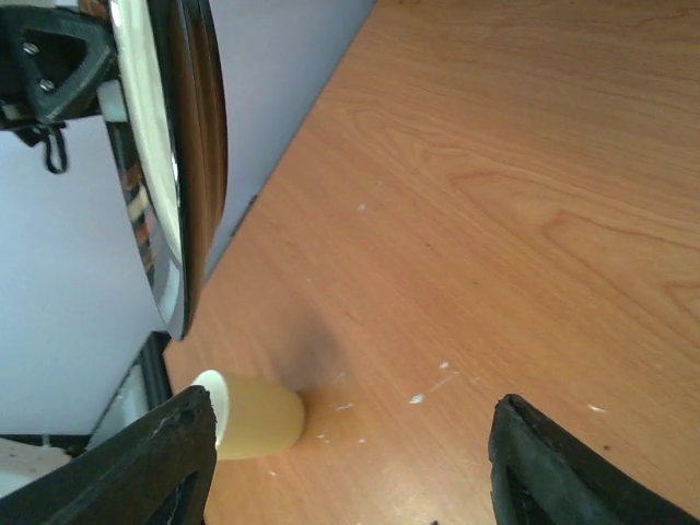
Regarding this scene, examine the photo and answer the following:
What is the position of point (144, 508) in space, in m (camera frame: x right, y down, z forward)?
(-0.032, 0.038, 0.066)

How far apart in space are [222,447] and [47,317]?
50.0 cm

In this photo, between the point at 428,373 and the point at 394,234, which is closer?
the point at 428,373

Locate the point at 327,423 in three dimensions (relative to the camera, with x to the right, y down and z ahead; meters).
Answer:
(-0.022, 0.162, 0.424)

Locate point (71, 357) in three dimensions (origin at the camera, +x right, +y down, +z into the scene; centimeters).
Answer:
(-49.1, 17.1, 74.8)

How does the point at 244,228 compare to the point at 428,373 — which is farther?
the point at 244,228

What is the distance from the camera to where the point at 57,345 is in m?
0.723

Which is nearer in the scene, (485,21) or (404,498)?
(404,498)

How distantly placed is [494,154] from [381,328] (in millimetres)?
191

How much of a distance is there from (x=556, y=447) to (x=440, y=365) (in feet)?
0.979

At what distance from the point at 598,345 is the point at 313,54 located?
0.583 m

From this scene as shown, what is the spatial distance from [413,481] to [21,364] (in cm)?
70.9

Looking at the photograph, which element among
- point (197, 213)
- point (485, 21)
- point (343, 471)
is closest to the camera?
point (197, 213)

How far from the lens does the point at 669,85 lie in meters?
0.295

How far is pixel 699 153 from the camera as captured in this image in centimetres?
27.1

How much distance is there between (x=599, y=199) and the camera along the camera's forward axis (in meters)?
0.306

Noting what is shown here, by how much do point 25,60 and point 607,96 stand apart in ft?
1.321

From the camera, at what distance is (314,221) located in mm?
540

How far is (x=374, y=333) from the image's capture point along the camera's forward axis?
0.417 meters

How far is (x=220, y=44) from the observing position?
1.959ft

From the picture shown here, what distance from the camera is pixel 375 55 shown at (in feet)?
1.829

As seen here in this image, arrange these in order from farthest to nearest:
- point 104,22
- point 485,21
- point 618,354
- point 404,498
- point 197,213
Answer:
point 485,21 > point 404,498 > point 618,354 > point 104,22 > point 197,213

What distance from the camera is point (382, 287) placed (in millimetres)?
428
